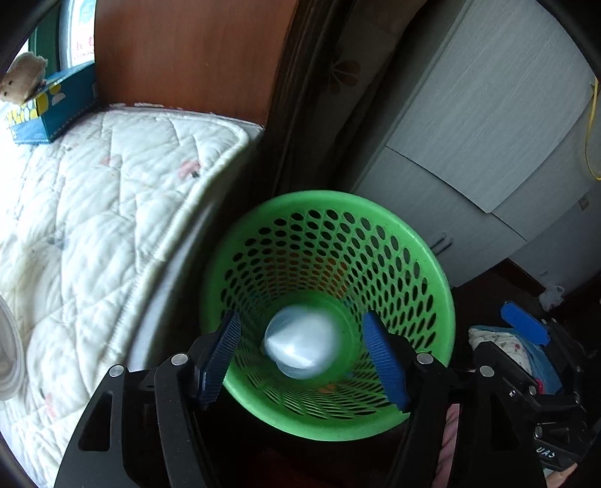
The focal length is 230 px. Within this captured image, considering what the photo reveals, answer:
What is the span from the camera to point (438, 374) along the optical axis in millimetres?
63

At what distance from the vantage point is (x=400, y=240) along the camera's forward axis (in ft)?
0.907

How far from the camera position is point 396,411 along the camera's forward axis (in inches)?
6.27

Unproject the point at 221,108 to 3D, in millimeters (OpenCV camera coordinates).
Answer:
(-93, -173, 221)

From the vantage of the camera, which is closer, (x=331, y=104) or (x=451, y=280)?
(x=331, y=104)

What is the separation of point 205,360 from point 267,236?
21.7 cm

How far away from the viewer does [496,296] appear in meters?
0.928

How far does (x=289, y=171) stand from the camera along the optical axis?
2.280 ft

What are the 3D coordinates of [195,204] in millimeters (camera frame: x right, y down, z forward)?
(-79, -39, 161)

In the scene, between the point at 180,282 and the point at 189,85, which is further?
the point at 189,85

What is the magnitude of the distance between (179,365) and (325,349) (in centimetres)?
37.7

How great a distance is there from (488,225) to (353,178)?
1.468 ft

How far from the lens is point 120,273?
0.122 m

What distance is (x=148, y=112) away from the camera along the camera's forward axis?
208mm

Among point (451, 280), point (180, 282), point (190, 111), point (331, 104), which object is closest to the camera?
point (180, 282)

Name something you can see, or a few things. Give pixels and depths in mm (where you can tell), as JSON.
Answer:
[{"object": "green perforated waste basket", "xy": [432, 278], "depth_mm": 245}, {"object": "blue box", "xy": [56, 109]}, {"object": "white quilted cover", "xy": [94, 225]}, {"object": "plush toy", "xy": [23, 77]}]

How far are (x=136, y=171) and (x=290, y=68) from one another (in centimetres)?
18.3

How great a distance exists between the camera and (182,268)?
0.147 meters
